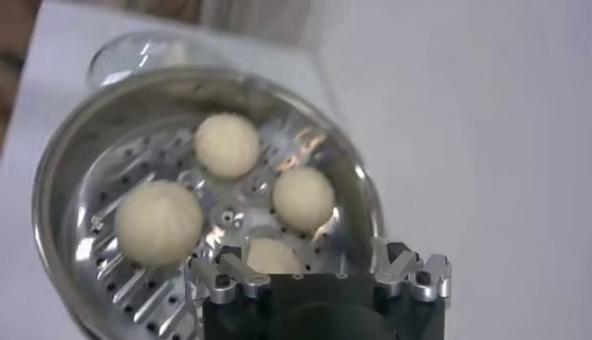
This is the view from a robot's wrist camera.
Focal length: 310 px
In terms of distance to the camera, between the spot at (352, 79) and the spot at (463, 325) the larger belongs to the spot at (352, 79).
In terms of distance to the camera, between the spot at (107, 219) and the spot at (351, 91) the larger belongs to the spot at (351, 91).
In terms of distance to the camera, between the spot at (161, 195) and the spot at (295, 150) the larger belongs to the spot at (295, 150).
From the lens, the spot at (145, 259) is about 25.6 centimeters away.
